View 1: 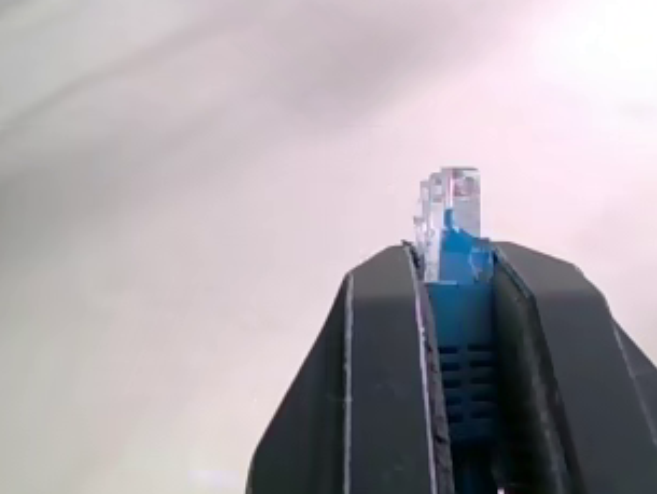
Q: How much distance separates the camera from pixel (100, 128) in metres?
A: Approximately 0.346 m
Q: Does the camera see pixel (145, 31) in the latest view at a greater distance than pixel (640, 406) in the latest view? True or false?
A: True
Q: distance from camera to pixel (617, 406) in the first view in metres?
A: Approximately 0.066 m
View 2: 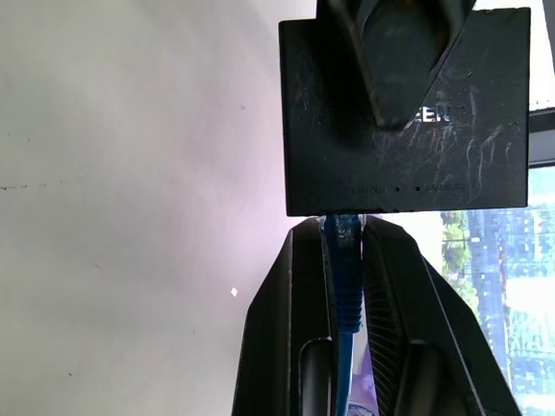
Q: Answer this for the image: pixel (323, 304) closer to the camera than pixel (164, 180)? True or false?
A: True
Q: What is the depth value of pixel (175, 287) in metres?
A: Approximately 0.196 m
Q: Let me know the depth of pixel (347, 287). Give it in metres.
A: Approximately 0.088 m
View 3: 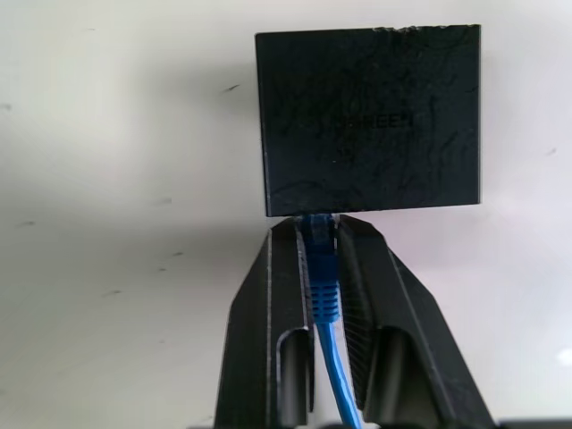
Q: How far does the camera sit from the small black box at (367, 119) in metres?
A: Approximately 0.078 m
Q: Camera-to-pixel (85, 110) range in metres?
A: Approximately 0.097 m
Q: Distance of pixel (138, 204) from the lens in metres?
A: Approximately 0.100 m
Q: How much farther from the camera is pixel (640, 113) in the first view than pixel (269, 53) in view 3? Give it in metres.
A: 0.155 m
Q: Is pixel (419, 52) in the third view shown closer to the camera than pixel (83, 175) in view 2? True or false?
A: True
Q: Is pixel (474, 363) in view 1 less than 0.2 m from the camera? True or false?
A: True
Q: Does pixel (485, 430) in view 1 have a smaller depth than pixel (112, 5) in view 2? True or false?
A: True
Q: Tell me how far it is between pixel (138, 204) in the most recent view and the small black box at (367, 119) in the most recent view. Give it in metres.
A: Approximately 0.066 m
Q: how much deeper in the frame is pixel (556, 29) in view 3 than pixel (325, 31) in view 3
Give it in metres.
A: Approximately 0.025 m
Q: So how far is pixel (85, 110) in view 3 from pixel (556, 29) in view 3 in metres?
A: Approximately 0.135 m
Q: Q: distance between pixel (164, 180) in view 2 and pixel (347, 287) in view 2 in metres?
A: Approximately 0.138 m
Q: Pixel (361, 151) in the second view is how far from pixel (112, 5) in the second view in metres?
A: Approximately 0.163 m
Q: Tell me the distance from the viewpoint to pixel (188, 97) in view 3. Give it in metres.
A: Approximately 0.097 m
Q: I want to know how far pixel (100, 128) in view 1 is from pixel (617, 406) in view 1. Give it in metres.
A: Approximately 0.308 m
